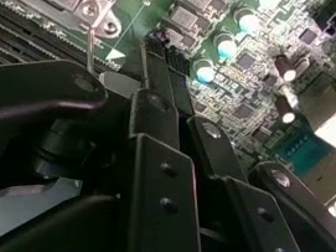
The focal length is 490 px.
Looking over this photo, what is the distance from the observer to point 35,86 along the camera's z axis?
100mm

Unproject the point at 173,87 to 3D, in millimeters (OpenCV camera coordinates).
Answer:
(1, -11, 141)

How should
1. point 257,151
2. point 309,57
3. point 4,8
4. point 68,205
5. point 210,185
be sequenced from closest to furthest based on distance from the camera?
point 68,205 < point 210,185 < point 4,8 < point 309,57 < point 257,151

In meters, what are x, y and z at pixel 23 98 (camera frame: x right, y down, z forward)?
(-0.028, -0.005, 0.094)

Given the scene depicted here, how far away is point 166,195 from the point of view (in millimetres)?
87

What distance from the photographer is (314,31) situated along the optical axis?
0.215 metres

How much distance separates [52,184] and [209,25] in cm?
12.3

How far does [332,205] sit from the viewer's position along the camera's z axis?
0.222 m

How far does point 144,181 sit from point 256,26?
0.444 ft

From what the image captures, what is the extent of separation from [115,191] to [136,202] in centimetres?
1.5

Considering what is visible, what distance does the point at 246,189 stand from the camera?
103 mm

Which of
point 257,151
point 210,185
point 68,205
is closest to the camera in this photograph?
point 68,205

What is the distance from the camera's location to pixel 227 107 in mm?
235

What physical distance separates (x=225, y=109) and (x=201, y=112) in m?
0.011

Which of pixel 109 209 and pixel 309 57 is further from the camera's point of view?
pixel 309 57

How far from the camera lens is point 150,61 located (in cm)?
14.7

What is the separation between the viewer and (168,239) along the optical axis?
0.077 meters

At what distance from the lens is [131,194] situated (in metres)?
0.083

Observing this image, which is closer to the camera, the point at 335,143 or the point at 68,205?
the point at 68,205

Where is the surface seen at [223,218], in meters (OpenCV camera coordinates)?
(0.011, 0.018, 0.098)

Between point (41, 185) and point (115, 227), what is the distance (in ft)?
0.106

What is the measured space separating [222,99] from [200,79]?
0.021 meters

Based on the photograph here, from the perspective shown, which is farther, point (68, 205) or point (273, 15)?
point (273, 15)
